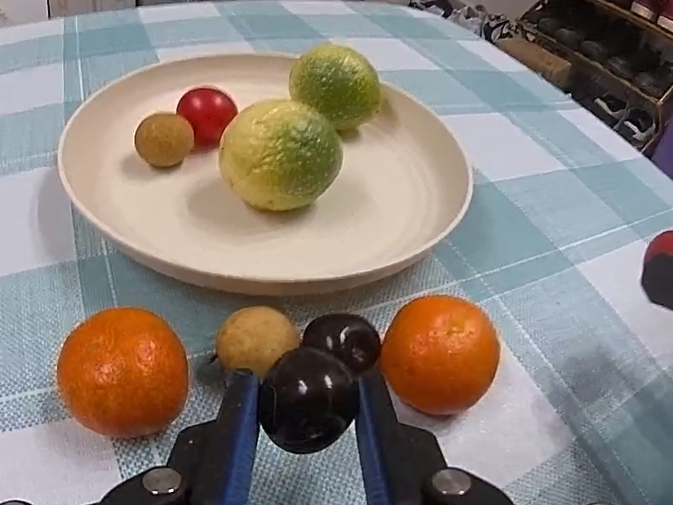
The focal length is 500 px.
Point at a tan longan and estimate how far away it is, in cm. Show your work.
Position in the image: (252, 340)
Opposite edges: (222, 366), (284, 313)
Apparent size = sqrt((284 - 222)^2 + (366 - 313)^2) = 82 px
Physical size ≈ 3.0 cm
Distance from the camera = focal length * physical size / apparent size = 500 * 3.0 / 82 = 18.3 cm
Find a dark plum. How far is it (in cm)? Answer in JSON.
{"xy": [305, 409], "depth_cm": 11.5}
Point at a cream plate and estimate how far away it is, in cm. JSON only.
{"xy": [403, 226], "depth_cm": 26.3}
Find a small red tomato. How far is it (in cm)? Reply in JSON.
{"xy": [207, 114], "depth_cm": 28.1}
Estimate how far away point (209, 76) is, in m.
0.340
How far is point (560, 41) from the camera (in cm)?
164.1
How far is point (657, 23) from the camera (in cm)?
126.8
